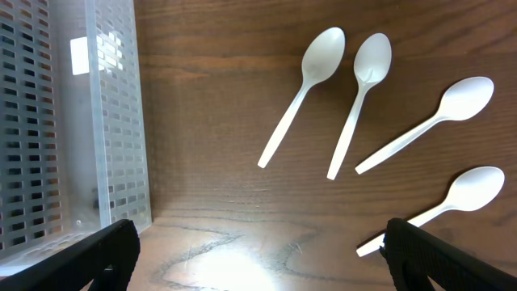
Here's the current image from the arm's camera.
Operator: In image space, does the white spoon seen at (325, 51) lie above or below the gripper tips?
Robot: above
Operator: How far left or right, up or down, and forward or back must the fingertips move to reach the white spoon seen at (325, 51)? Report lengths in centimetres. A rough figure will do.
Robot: right 7 centimetres, up 5 centimetres and forward 22 centimetres
